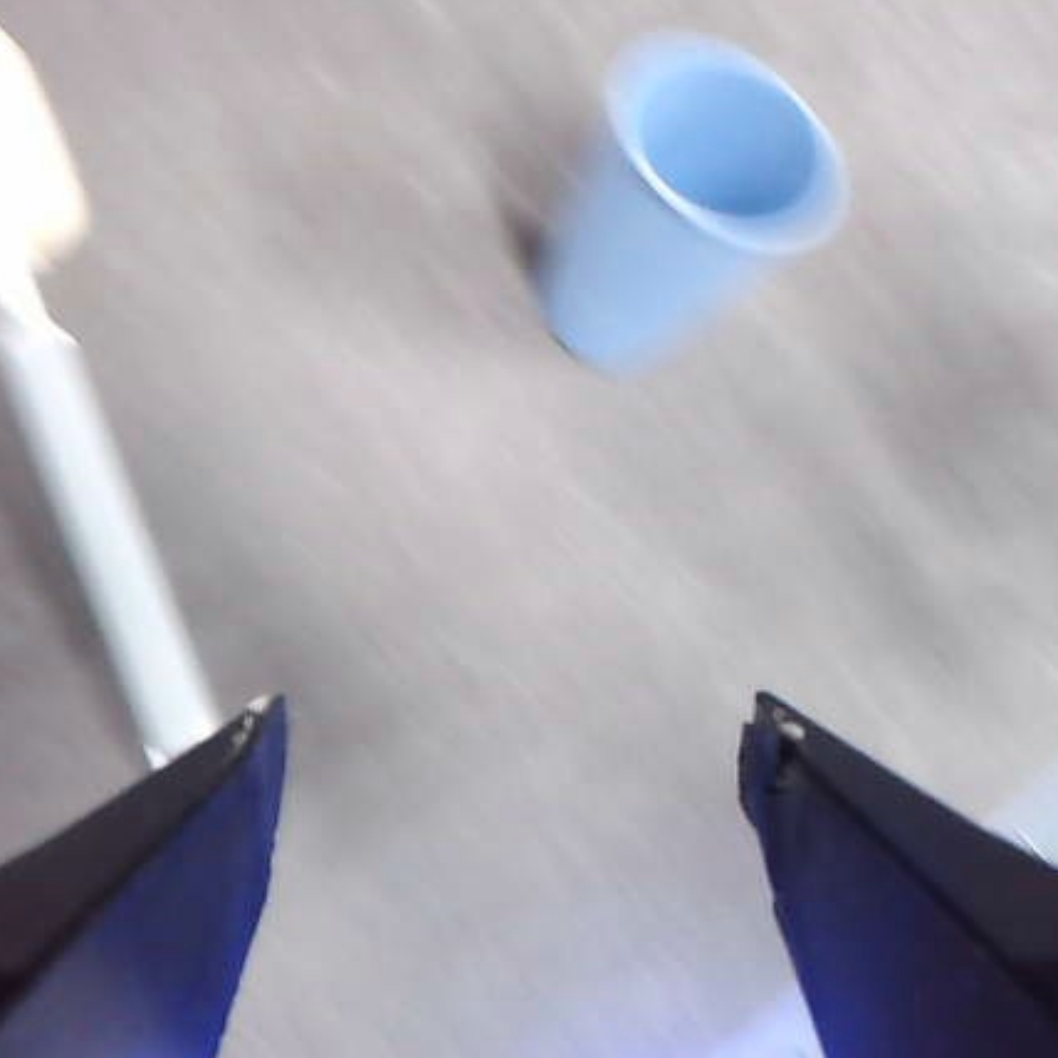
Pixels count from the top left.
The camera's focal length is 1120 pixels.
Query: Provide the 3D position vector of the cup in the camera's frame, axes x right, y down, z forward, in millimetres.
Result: [75, -130, 436]
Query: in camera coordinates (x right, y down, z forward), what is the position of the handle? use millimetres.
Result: [-155, -50, 362]
